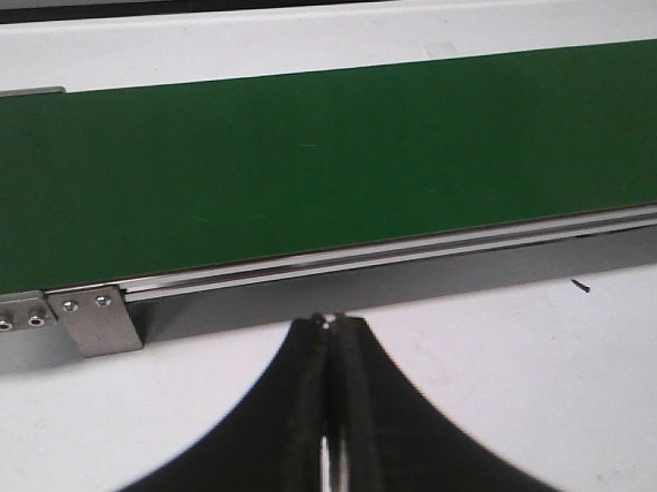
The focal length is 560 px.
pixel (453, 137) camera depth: 35.6cm
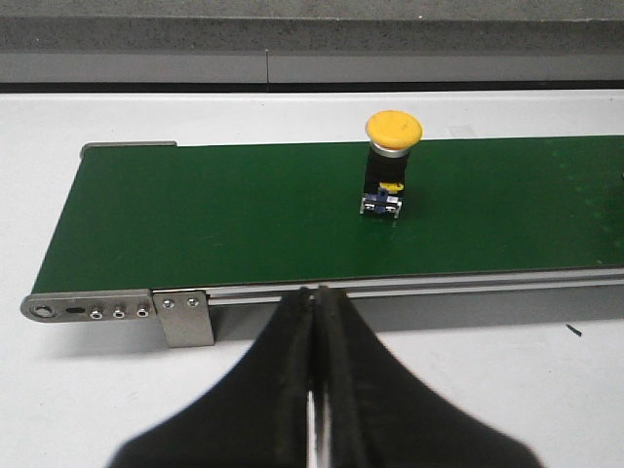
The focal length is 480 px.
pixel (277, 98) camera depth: 59.0cm
